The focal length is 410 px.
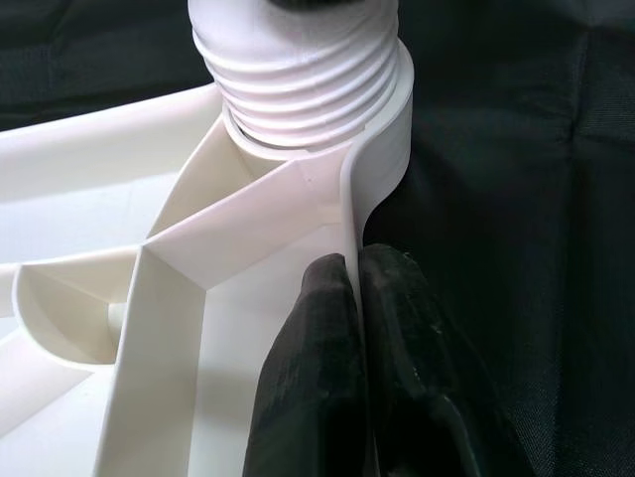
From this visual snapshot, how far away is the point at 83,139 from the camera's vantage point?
0.164 metres

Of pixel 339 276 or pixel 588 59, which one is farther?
pixel 588 59

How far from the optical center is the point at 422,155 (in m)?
0.149

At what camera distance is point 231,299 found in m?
0.137

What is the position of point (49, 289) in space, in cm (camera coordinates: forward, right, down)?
(14.0, -9.6, 1.8)

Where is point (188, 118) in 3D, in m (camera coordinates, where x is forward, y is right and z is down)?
(0.153, -0.051, -0.046)

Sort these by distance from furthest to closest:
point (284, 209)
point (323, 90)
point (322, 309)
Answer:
point (284, 209) → point (323, 90) → point (322, 309)

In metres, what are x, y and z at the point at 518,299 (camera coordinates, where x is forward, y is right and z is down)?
(0.121, 0.060, 0.018)

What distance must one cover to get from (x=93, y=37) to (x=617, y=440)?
12.05 inches

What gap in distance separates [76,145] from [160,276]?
87 millimetres

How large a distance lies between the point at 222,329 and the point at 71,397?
0.059 m

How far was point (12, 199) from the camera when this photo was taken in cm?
20.9

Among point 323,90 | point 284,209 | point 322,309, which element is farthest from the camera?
point 284,209

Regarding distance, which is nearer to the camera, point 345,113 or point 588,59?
point 345,113

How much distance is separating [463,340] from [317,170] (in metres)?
0.071

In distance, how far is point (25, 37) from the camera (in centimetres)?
25.6

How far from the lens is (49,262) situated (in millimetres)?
140

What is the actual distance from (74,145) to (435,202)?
154 millimetres

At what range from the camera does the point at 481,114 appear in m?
0.155

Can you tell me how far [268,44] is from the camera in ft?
0.282

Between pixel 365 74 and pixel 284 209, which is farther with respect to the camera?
pixel 284 209

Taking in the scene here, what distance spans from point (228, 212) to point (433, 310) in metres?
0.078

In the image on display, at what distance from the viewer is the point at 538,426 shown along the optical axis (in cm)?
10.5
